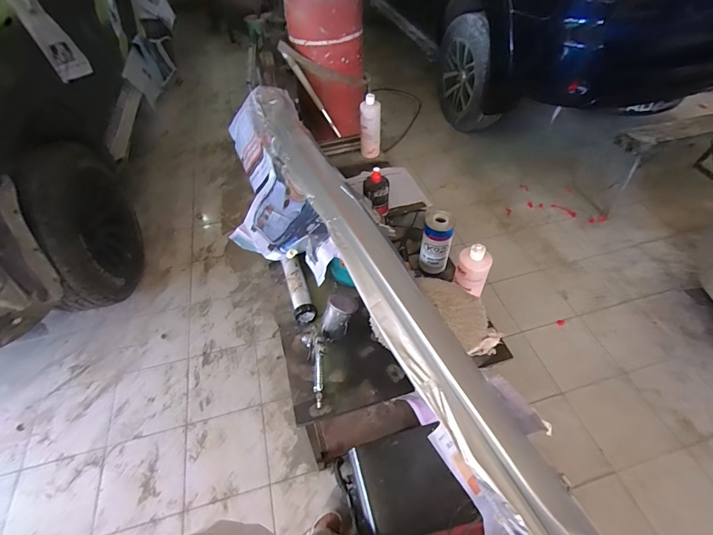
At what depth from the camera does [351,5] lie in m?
1.793

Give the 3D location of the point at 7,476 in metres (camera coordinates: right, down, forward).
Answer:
(-1.411, 0.843, 1.459)

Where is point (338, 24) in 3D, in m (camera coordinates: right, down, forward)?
(-0.090, -1.232, 1.836)

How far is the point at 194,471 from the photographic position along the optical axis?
54.78 inches

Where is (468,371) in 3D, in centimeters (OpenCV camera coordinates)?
(22.1, 20.5, 71.2)

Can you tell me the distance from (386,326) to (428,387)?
15.3cm

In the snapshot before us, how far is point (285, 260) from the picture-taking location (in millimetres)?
1163

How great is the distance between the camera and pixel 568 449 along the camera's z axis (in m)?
1.323

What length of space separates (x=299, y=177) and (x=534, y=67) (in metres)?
1.954

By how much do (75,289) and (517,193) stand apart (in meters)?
2.574

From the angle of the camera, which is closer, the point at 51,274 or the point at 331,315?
the point at 331,315

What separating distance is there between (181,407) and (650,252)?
257.4 cm

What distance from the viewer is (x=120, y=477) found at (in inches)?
55.17

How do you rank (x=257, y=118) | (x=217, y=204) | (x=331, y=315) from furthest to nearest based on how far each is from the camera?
(x=217, y=204)
(x=257, y=118)
(x=331, y=315)

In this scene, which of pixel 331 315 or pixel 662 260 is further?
pixel 662 260

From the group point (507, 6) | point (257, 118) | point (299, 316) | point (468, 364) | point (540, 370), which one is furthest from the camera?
point (507, 6)

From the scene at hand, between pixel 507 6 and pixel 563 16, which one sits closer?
pixel 563 16

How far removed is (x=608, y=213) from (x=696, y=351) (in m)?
0.970

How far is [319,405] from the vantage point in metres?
0.884

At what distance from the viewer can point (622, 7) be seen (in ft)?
5.875

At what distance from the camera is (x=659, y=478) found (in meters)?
1.277

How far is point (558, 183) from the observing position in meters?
2.553

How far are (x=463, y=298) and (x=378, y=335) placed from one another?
0.221 meters
